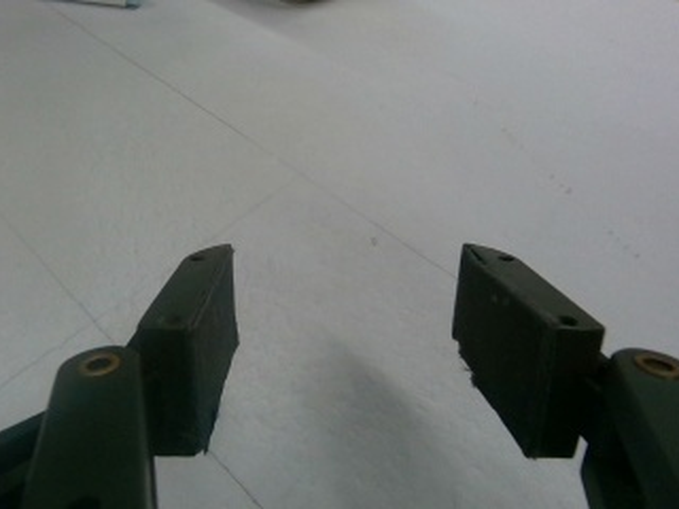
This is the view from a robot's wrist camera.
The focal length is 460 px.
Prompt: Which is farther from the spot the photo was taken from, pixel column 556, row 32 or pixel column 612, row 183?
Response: Pixel column 556, row 32

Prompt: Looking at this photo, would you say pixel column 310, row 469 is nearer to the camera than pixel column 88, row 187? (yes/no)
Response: Yes

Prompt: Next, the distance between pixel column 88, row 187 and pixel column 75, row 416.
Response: 13.8cm

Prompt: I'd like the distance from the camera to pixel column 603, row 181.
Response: 20.1cm

